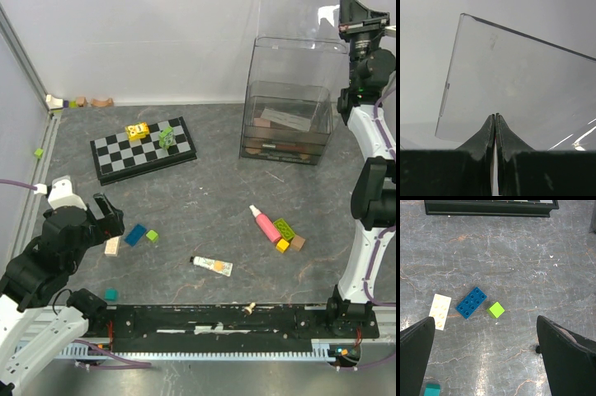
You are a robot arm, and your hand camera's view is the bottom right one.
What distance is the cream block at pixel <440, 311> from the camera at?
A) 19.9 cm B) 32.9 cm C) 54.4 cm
B
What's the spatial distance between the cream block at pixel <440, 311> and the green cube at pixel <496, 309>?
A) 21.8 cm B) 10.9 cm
B
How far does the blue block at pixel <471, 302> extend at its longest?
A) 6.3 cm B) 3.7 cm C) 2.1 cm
A
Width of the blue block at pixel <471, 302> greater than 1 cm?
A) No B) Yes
B
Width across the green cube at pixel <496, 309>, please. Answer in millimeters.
29 mm.
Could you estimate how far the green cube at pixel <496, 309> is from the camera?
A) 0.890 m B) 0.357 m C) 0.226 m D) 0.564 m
B
